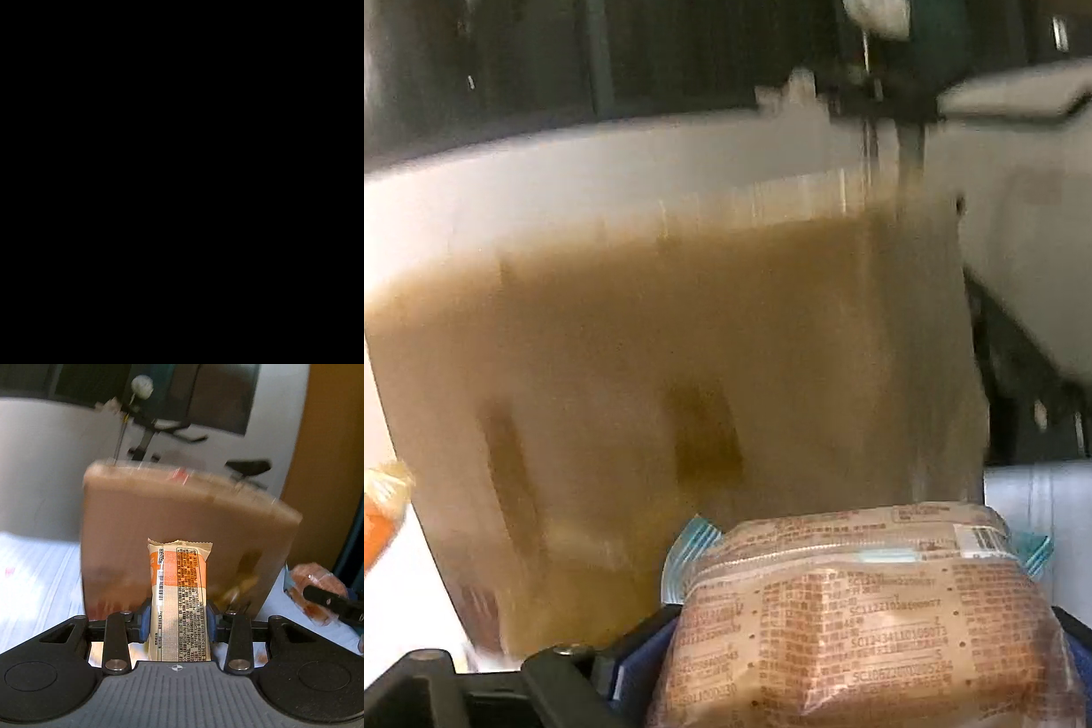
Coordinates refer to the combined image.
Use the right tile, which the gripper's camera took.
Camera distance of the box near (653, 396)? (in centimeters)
about 24.9 centimeters
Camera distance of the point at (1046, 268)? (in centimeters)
about 132.1 centimeters
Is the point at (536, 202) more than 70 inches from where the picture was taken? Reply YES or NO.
NO
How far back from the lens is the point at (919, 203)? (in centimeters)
about 23.4 centimeters
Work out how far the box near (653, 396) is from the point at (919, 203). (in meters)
about 0.123 meters
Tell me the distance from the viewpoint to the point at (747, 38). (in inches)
about 68.0 inches
